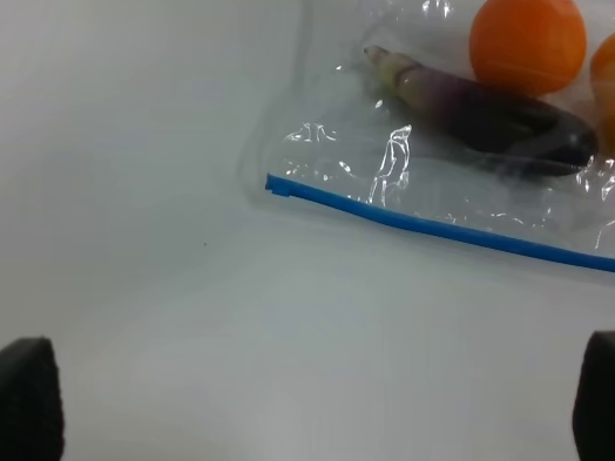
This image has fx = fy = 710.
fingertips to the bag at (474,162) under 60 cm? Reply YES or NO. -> YES.
